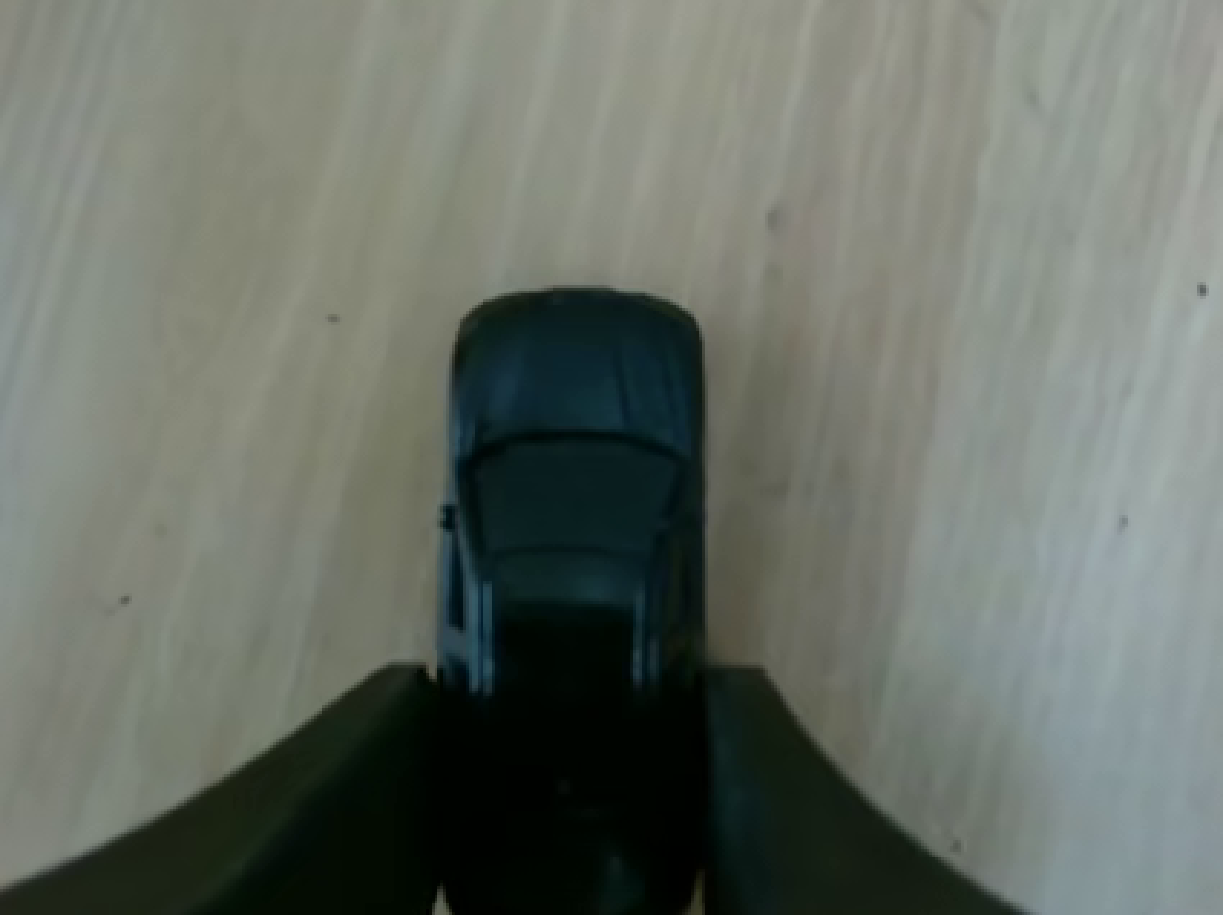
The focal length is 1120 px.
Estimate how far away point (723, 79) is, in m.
0.136
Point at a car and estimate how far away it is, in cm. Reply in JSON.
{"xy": [571, 513], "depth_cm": 10.7}
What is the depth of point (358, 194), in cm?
13.3
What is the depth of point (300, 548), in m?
0.128
